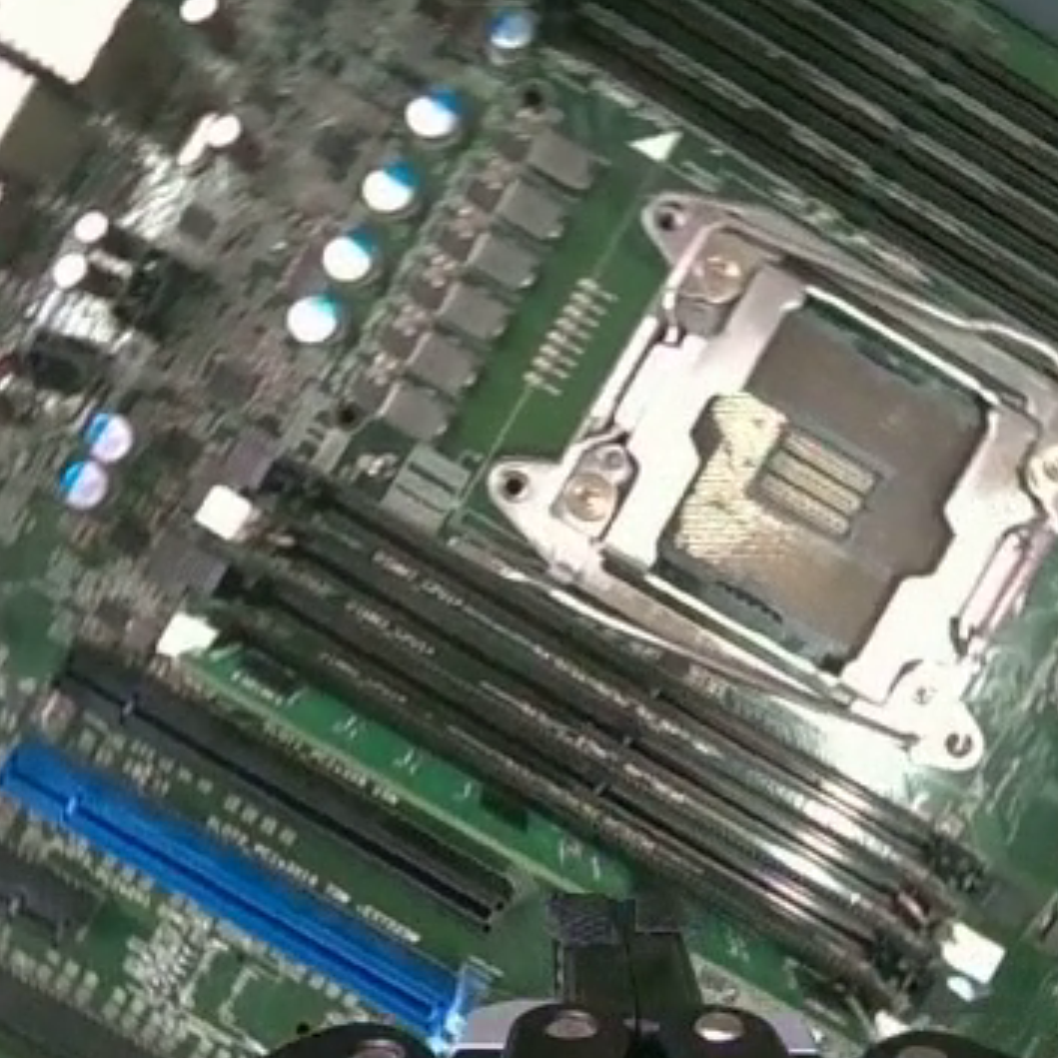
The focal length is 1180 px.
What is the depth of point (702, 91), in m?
0.210
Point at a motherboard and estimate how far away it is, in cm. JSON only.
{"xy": [612, 403], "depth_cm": 21.4}
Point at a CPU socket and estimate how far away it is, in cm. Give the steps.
Location: (819, 478)
Edge pixels: (722, 666), (905, 285)
Span in the image = sqrt((905 - 722)^2 + (666 - 285)^2) = 423 px
Real span: about 7.6 cm
Distance from the camera = focal length * real span / span in the image = 1180 * 7.6 / 423 = 21.2 cm
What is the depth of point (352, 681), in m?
0.216
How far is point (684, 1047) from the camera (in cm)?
10.5
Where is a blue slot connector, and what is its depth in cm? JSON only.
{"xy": [181, 858], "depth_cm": 20.6}
